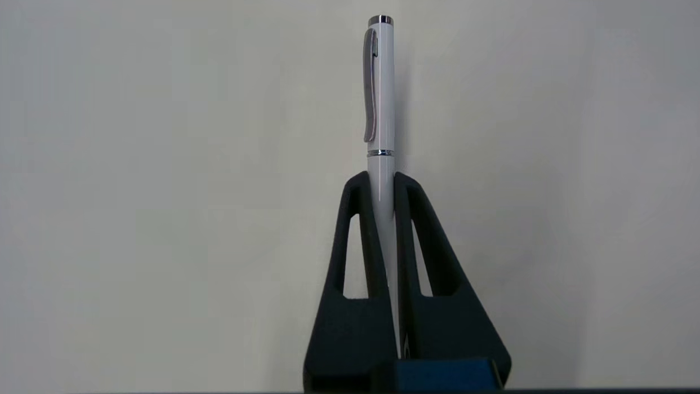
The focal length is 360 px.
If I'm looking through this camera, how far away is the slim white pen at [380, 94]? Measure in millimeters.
approximately 129 mm

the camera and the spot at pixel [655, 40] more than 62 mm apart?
yep

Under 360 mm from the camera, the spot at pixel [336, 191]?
yep

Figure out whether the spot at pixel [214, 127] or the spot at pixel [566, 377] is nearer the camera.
the spot at pixel [566, 377]

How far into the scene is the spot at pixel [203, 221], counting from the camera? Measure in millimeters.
approximately 177 mm

